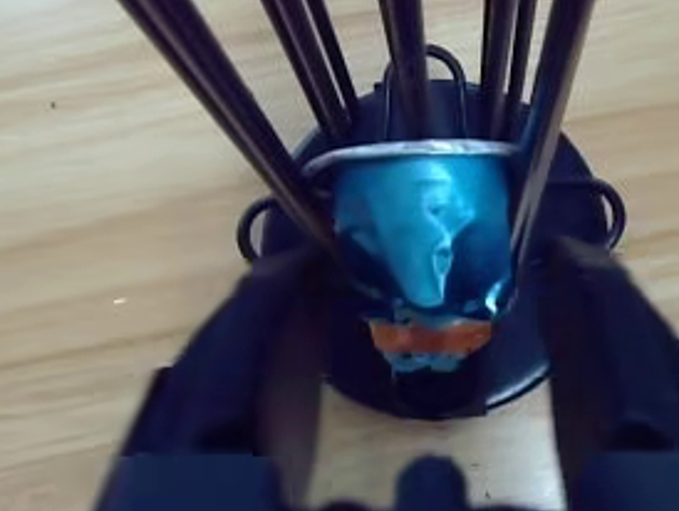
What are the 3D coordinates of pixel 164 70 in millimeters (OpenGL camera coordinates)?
(-60, 64, -269)

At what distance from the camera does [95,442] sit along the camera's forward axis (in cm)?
24.2

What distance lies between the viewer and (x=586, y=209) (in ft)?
0.736

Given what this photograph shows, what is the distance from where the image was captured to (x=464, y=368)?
217 mm

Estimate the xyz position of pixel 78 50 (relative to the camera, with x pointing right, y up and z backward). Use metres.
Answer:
(-0.091, 0.072, -0.276)

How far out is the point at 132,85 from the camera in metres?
0.270

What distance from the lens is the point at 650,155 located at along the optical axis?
0.769ft

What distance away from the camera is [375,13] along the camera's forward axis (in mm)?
260

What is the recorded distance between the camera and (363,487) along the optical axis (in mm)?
226

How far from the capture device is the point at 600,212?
0.740 feet

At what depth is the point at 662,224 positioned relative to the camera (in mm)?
229

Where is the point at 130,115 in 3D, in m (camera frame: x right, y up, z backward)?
(-0.071, 0.048, -0.267)
